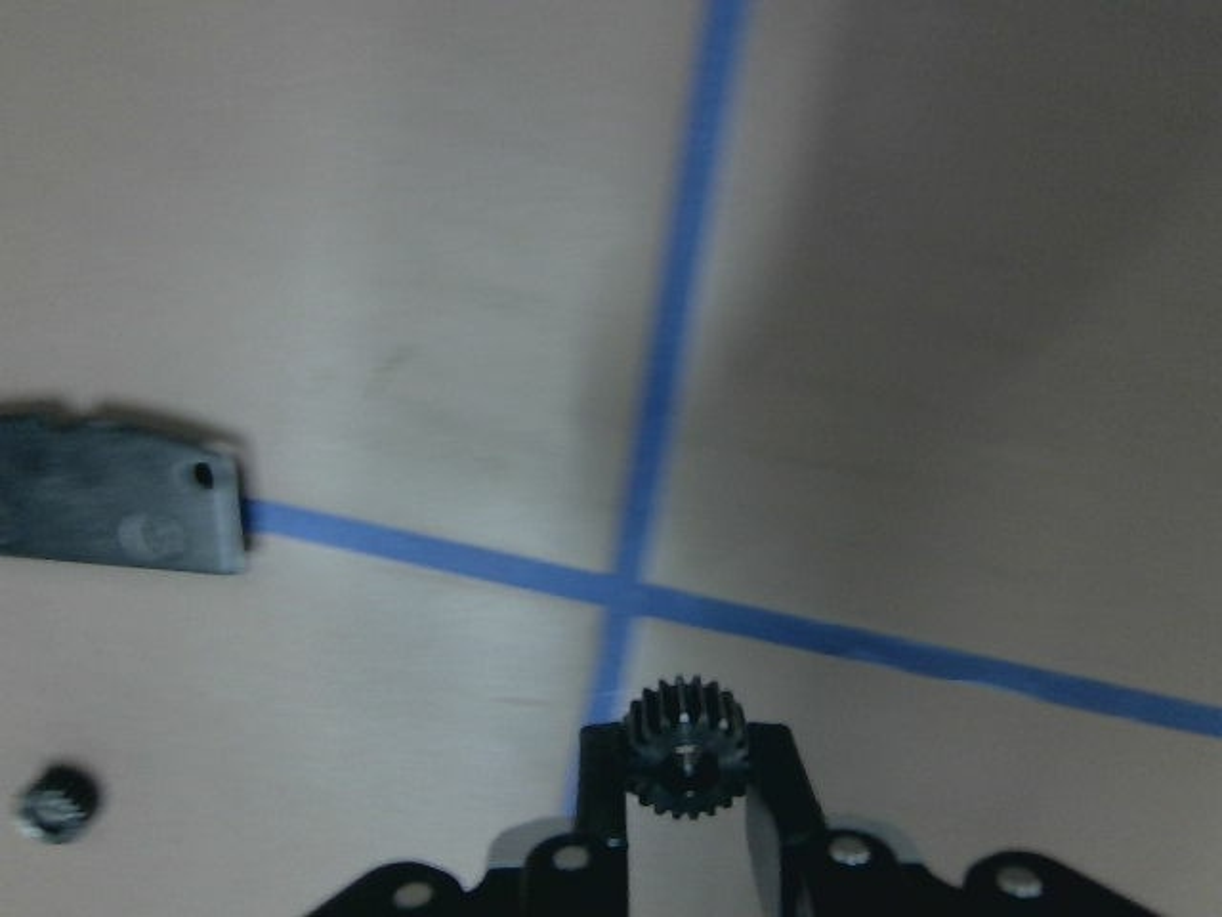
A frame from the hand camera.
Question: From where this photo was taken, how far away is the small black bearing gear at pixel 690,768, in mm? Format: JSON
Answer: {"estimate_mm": 147}

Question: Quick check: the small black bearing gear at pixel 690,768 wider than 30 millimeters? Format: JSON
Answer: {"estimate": false}

